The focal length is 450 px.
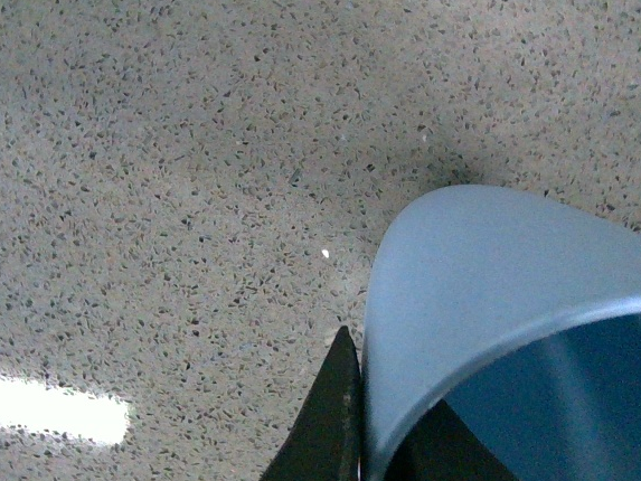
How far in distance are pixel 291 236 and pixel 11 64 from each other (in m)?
0.131

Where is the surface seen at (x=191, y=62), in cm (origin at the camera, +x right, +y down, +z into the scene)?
(-5.2, -7.2, 18.1)

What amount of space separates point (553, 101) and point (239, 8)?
5.34 inches

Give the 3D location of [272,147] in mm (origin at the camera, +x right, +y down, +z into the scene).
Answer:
(-20, -38, 184)

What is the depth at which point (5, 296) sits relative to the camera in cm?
18.0

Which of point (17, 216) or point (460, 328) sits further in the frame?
point (17, 216)

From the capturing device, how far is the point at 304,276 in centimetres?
18.7

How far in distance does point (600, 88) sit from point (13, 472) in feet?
0.972

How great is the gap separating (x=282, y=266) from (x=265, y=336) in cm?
3.0

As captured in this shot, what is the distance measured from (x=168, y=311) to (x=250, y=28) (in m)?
0.121

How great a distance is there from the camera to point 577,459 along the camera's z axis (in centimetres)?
11.6

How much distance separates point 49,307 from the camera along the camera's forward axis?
181mm

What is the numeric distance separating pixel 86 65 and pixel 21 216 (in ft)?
0.219

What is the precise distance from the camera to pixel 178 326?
18.4 cm

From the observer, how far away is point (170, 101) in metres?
0.181

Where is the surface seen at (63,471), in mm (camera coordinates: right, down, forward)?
(-109, 98, 184)

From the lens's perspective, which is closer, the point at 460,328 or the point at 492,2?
the point at 460,328

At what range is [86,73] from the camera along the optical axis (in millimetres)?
179

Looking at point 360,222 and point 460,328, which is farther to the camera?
point 360,222

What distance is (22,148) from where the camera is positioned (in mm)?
178

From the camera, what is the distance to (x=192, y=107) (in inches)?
7.15
